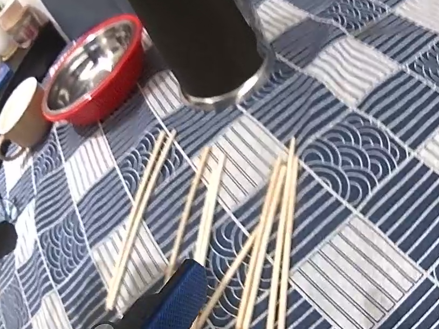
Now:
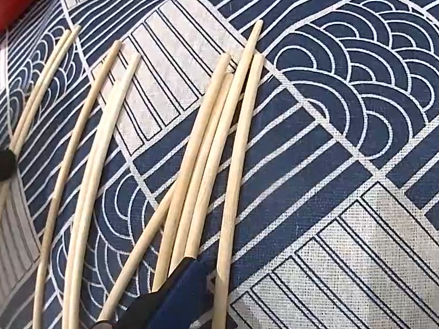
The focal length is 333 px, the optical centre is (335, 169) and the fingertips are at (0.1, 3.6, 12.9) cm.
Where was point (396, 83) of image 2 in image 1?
[363, 166]
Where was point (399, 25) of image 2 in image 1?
[365, 133]
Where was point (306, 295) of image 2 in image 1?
[325, 268]
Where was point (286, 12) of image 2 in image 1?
[306, 130]
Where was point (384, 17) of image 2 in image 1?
[357, 129]
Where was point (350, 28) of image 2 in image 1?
[340, 138]
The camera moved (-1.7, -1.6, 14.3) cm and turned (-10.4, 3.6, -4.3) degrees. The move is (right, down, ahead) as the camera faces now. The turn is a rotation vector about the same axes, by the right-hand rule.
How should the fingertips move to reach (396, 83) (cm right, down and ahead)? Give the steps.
Same point in image 1: (363, 166)
Lens distortion: small
With the camera's turn undone = (363, 166) rotated by (10.4, -3.6, 4.3) degrees = (345, 106)
Parallax in x = 345 - 396 = -51 px
Pixels from centre = 345 - 335 = 10 px
Depth = (focal length * move right - pixels from centre * move ahead) / parallax = (333 * (-1.7) - 10 * 14.3) / (-51) = (-566.1 - 143) / (-51) = -709.1 / (-51) = 13.9 cm
Right of the camera = (x - centre x) * depth / focal length = (396 - 335) * 13.9 / 333 = 2.5 cm
Down from the camera = (y - centre y) * depth / focal length = (83 - 169) * 13.9 / 333 = -3.6 cm
From the fingertips = (right, down, depth) - fingertips = (2.5, -3.6, 13.9) - (0.1, 3.6, 12.9) = (2.4, -7.2, 1.0) cm
Is that point where the fingertips would close? no
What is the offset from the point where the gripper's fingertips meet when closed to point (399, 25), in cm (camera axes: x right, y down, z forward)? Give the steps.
Same point in image 1: (365, 133)
Lens distortion: too large to triangulate
Depth ~ 14.5 cm
Right of the camera ~ 3.0 cm
Down from the camera ~ -6.8 cm
From the fingertips = (right, down, depth) - fingertips = (3.0, -6.8, 14.5) - (0.1, 3.6, 12.9) = (2.9, -10.4, 1.6) cm
Is that point where the fingertips would close? no
